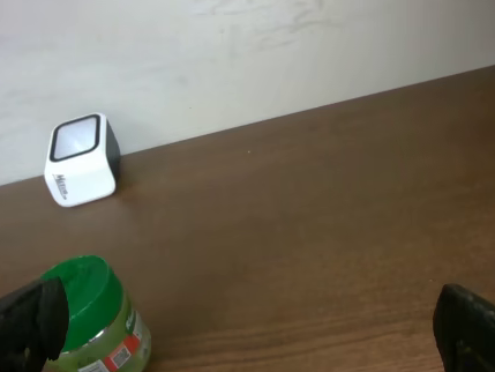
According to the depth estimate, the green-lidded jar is 9 in from the camera.
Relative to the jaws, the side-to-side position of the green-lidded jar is 3 in left.
